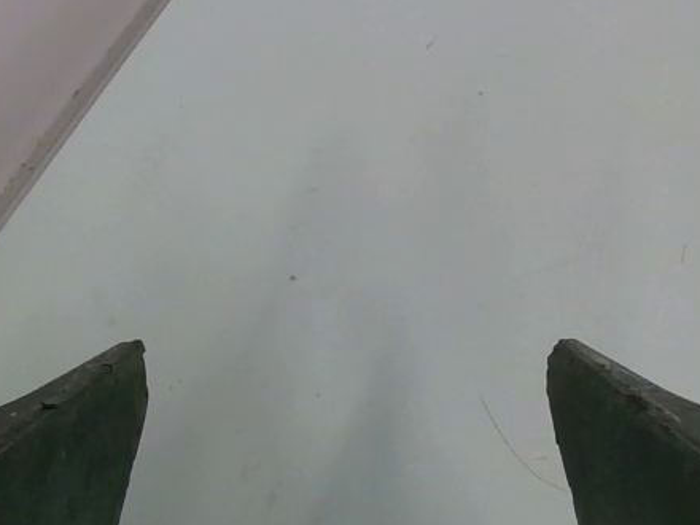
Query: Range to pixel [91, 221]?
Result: 32 cm
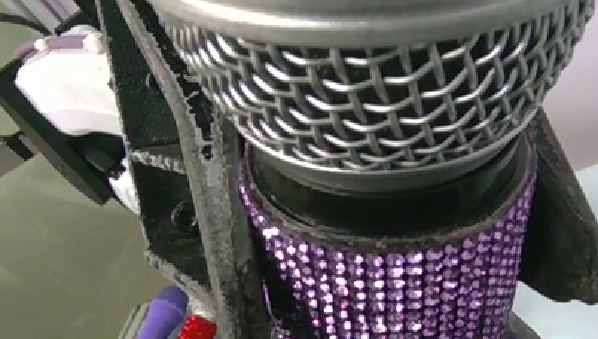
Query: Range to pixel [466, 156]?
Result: 7 cm
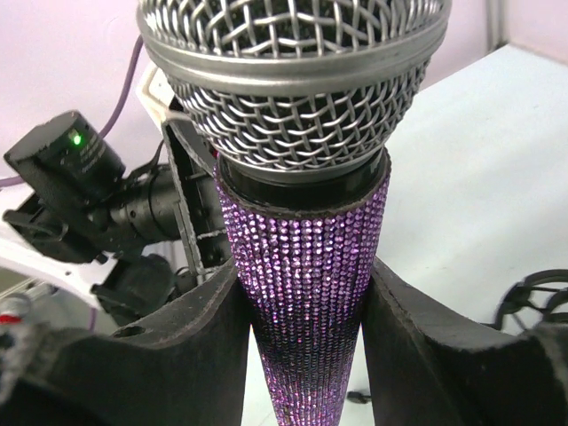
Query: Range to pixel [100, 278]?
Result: 45 cm
